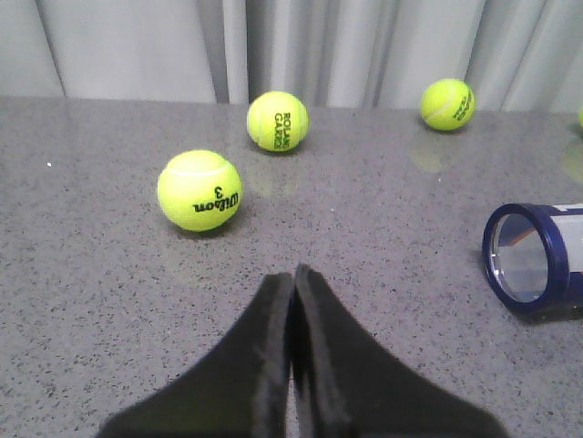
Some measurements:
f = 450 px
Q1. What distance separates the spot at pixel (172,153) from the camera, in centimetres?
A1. Looks like 49.6 centimetres.

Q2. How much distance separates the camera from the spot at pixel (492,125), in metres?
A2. Looks like 0.619 metres.

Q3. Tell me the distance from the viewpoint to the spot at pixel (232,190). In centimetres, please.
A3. The depth is 36.5 centimetres.

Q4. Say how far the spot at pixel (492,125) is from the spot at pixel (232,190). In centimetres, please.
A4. About 42.2 centimetres.

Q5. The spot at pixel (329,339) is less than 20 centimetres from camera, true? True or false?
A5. true

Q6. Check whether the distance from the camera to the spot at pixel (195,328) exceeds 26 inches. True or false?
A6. false

